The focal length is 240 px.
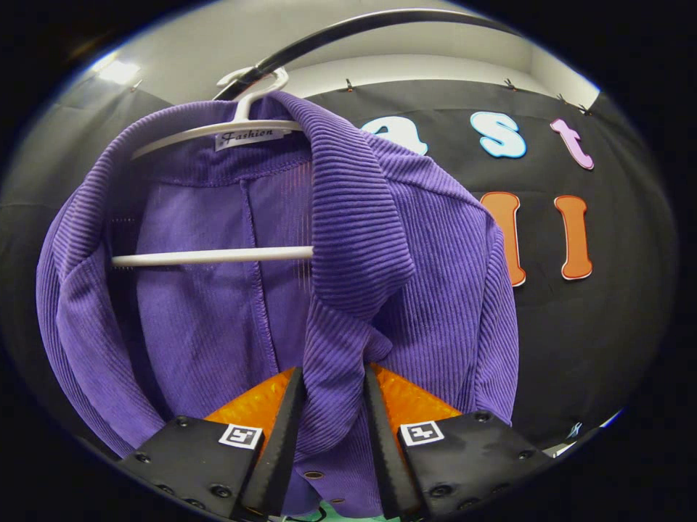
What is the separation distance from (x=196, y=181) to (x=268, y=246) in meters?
0.08

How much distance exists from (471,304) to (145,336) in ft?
0.73

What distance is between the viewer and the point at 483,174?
1.960 ft

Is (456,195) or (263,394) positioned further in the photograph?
(456,195)

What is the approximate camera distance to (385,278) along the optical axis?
0.11 metres

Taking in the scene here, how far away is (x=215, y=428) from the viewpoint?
2.18 inches

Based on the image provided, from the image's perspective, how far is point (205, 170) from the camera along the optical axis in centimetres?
13.1

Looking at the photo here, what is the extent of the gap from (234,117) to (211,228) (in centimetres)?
9.6

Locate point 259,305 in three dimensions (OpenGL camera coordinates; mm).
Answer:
(-59, -34, -144)

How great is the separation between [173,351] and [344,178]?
160 millimetres

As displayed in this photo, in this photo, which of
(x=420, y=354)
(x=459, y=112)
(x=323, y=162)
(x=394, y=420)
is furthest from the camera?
(x=459, y=112)

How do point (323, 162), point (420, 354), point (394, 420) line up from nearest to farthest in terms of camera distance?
1. point (394, 420)
2. point (323, 162)
3. point (420, 354)

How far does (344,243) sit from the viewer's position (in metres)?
0.10

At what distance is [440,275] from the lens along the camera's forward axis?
0.14 metres

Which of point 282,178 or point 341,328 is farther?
point 282,178

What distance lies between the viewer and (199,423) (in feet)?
0.18

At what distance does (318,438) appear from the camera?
0.09 metres

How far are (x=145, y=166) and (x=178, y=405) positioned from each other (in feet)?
0.66

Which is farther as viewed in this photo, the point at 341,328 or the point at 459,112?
the point at 459,112

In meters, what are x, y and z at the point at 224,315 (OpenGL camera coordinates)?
(-0.081, -0.041, -0.135)

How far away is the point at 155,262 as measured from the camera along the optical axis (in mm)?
102

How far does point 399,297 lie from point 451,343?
0.162 ft

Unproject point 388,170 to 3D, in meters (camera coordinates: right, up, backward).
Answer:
(0.026, 0.065, -0.136)
